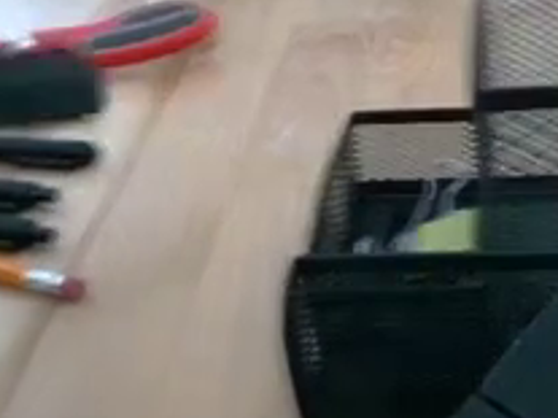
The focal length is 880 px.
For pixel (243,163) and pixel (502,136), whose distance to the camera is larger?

pixel (243,163)

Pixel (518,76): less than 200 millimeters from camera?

no

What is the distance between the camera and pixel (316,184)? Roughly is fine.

368 millimeters

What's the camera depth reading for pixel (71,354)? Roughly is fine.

311 millimeters

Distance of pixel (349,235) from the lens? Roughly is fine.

324 millimeters

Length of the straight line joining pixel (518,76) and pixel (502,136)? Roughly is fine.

88 millimeters

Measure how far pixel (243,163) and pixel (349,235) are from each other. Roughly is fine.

83 millimeters

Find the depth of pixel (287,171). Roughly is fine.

379 millimeters

